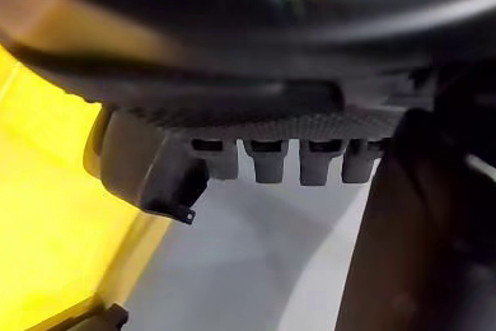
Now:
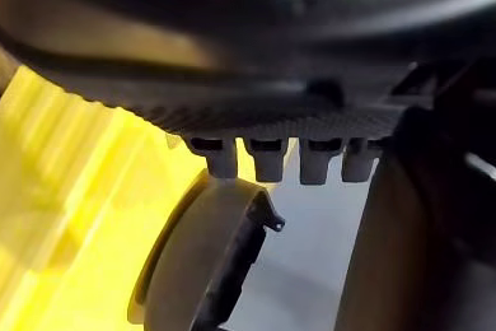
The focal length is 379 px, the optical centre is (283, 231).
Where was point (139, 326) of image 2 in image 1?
[96, 180]
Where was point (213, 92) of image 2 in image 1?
on the gripper
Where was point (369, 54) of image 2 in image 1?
on the gripper
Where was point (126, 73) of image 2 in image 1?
on the gripper
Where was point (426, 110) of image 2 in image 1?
on the gripper
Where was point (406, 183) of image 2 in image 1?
on the gripper
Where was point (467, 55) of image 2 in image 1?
on the gripper
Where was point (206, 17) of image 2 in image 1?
on the gripper
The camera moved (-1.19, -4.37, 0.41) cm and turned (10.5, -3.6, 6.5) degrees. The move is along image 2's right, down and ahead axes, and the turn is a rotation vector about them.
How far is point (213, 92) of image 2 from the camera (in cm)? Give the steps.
In image 1: it moves with the camera, so can't triangulate
Depth by eye ≈ 5.4 cm
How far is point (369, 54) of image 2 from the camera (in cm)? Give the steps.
In image 1: it moves with the camera, so can't triangulate
Depth by eye ≈ 4.7 cm
